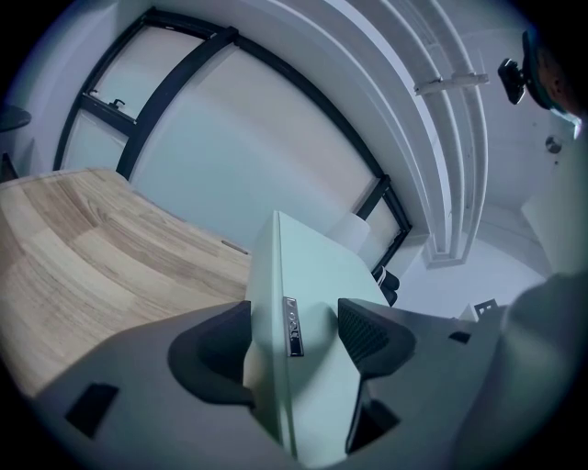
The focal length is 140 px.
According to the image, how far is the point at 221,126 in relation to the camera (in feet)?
2.003

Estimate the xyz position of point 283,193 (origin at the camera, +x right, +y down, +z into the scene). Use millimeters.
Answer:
(-68, -274, 879)

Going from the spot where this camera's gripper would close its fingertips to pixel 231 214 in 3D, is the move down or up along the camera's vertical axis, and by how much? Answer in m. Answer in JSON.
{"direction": "up", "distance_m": 0.184}

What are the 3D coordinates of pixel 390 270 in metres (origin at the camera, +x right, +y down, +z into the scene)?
(1.145, 0.421, 1.437)

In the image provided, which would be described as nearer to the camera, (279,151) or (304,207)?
(279,151)

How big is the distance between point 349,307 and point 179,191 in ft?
3.175

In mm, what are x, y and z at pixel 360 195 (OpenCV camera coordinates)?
(570, -336, 1096)

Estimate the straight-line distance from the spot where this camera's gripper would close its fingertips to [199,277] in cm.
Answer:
29.7

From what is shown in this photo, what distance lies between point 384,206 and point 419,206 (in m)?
0.333

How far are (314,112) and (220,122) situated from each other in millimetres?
594

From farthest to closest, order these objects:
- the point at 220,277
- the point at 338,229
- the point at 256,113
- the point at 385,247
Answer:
the point at 385,247 > the point at 256,113 > the point at 338,229 > the point at 220,277

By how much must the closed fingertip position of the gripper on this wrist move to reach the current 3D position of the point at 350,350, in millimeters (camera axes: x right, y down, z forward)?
(28, 19, -41)

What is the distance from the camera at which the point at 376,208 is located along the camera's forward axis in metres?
1.172

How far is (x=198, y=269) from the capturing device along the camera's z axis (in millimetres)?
307

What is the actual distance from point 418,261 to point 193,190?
238.2 centimetres

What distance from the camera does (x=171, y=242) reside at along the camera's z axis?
30.4 centimetres

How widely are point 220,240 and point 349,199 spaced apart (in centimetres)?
98.9

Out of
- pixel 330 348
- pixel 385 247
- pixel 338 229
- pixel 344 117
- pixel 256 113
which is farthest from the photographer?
pixel 385 247

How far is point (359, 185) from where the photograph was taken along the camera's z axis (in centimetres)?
105.5

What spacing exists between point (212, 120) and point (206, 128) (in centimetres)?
5.6

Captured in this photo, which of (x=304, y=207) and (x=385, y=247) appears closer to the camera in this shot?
(x=304, y=207)

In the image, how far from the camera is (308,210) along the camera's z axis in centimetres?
98.6

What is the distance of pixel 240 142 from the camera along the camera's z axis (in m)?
0.681

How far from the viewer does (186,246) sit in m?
0.336

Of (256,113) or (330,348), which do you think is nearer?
(330,348)

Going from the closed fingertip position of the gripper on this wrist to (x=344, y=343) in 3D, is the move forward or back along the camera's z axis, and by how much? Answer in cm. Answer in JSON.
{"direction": "back", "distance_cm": 3.4}

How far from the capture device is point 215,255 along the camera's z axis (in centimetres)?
40.3
